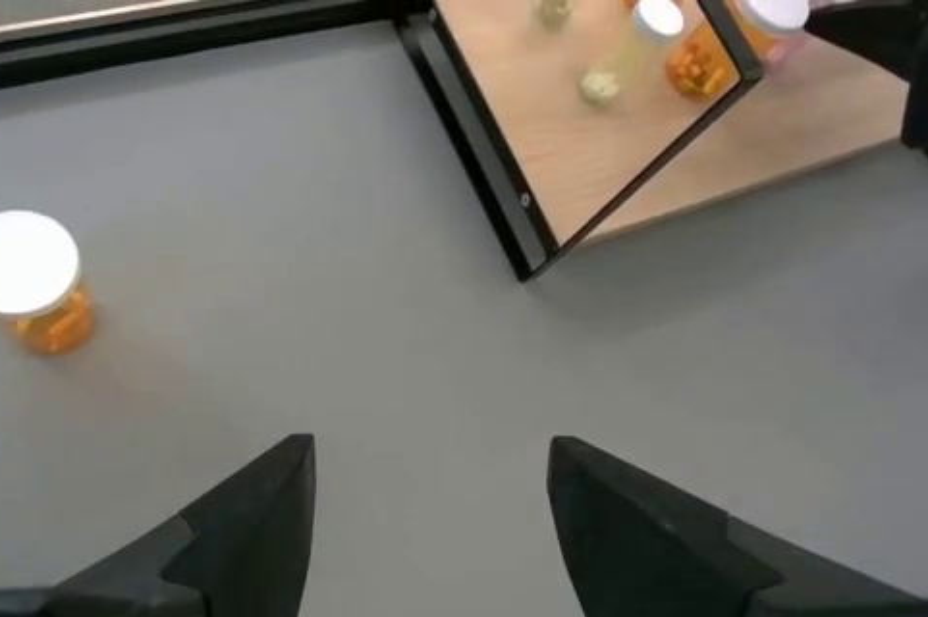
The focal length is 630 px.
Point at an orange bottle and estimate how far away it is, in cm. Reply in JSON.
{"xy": [26, 286], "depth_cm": 24.3}
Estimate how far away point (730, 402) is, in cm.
39.2
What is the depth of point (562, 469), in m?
0.099
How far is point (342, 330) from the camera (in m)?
0.342
